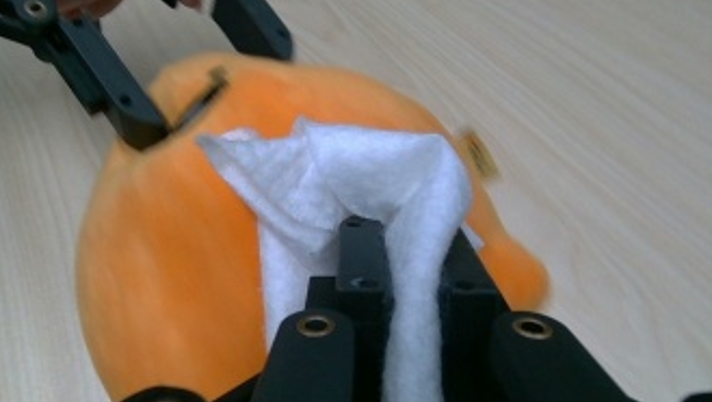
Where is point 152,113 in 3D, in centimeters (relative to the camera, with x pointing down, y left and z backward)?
(-2.3, 5.4, -12.5)

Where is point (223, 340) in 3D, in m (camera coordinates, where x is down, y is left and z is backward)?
(0.029, 0.027, -0.095)

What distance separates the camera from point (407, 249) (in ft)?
0.29

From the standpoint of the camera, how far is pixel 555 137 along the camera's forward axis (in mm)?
258

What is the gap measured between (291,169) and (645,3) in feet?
1.20

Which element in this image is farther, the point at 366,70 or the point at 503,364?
the point at 366,70

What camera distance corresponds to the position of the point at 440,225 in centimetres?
9.0

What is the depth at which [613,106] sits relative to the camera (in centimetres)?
27.5

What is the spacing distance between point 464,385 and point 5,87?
321 millimetres

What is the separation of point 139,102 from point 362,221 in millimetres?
76

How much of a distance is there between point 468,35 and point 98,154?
24.0 centimetres

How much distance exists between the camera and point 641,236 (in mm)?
217

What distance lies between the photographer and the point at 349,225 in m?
0.10

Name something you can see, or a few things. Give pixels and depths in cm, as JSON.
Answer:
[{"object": "plush toy", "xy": [169, 271], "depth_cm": 9.7}, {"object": "crumpled white wipe", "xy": [356, 178], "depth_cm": 9.9}]

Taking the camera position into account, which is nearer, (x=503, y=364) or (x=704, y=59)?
(x=503, y=364)

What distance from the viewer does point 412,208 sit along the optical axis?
9.7 centimetres

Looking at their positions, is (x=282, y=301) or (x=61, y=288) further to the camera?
(x=61, y=288)

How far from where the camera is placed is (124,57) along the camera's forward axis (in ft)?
0.99
